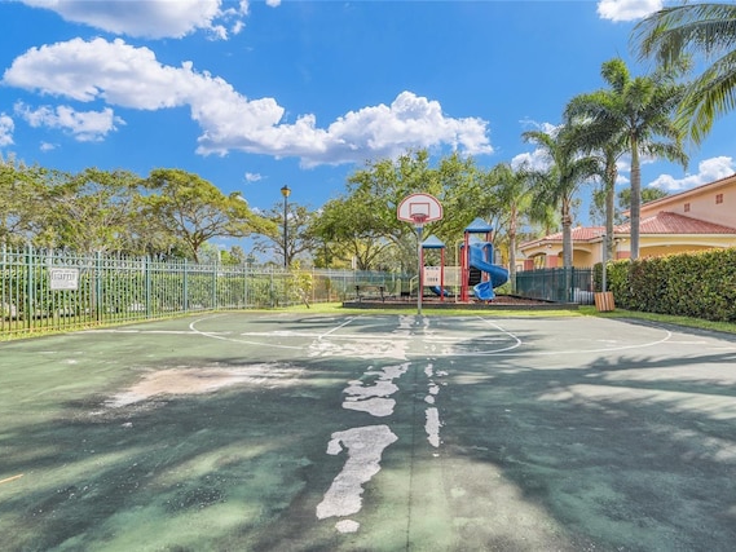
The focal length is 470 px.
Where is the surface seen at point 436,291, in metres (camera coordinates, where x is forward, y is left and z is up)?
(28.36, -4.15, -0.93)

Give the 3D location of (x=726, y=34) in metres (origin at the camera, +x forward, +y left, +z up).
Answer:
(11.92, -9.27, 6.26)

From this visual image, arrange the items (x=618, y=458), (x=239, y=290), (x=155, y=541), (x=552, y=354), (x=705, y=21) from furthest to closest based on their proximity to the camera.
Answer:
(x=239, y=290) → (x=705, y=21) → (x=552, y=354) → (x=618, y=458) → (x=155, y=541)

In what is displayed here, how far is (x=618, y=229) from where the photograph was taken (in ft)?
94.3

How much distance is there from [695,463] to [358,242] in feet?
135

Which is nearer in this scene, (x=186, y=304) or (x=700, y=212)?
(x=186, y=304)

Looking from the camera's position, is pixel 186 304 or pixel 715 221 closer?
pixel 186 304

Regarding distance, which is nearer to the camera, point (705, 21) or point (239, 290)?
point (705, 21)

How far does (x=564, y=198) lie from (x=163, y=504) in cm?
2694

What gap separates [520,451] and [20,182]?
28270mm

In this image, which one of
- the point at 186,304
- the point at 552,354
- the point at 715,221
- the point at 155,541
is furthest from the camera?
the point at 715,221

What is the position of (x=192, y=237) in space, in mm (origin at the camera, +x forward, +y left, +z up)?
(34493, 12618, 2795)

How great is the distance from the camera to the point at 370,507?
270 cm

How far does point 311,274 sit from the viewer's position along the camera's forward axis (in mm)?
23895

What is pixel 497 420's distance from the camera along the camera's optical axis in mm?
4282

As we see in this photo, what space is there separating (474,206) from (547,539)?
3136 cm

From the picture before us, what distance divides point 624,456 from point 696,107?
44.7 feet

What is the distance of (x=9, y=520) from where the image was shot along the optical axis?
2.64 metres

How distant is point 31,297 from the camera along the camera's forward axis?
11.8 metres

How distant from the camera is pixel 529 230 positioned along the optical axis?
5821cm

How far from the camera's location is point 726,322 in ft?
43.5

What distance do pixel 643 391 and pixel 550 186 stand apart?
954 inches

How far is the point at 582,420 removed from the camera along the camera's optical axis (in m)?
4.27
